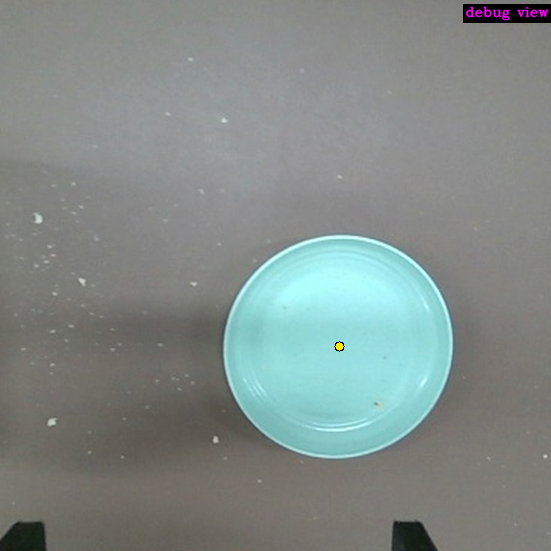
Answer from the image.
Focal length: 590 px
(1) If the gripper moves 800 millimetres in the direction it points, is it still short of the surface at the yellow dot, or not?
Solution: nope
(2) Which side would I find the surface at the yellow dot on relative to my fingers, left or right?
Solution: right
